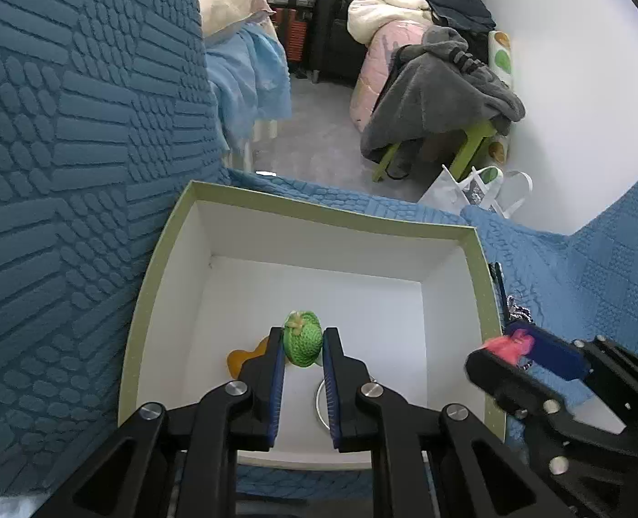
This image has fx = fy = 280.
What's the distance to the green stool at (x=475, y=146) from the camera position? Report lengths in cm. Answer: I'd say 66.8 cm.
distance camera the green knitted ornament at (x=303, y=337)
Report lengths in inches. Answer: 4.3 in, roughly.
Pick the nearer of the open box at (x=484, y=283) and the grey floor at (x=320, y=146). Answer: Looks like the open box.
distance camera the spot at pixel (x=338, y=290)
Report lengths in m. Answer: About 0.284 m.
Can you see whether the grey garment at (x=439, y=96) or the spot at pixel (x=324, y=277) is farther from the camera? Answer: Looks like the grey garment at (x=439, y=96).
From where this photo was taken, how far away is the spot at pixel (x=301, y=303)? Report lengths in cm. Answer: Somewhere near 27.1 cm.
